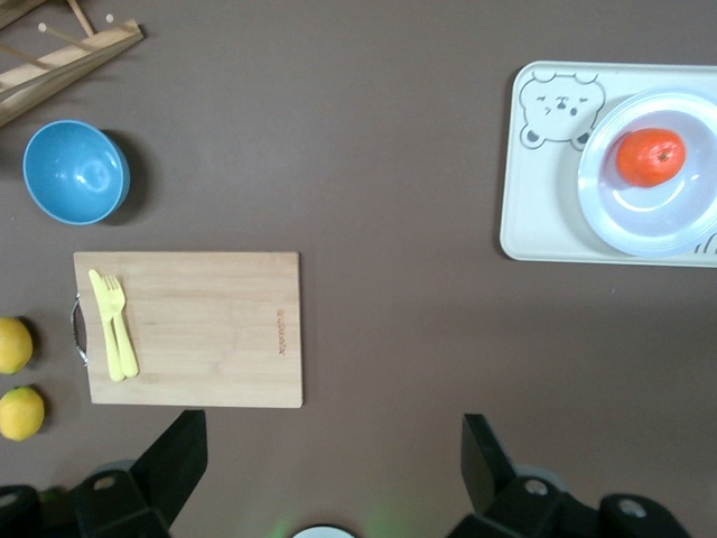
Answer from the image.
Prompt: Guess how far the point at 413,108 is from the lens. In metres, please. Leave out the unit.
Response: 0.593

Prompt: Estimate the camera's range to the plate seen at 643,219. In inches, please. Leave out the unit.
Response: 24.0

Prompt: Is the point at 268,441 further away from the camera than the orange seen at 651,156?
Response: yes

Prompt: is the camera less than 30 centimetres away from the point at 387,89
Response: no

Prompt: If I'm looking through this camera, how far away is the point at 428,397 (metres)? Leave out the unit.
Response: 0.667

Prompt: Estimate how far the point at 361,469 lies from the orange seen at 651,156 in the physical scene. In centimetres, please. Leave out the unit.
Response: 60.6

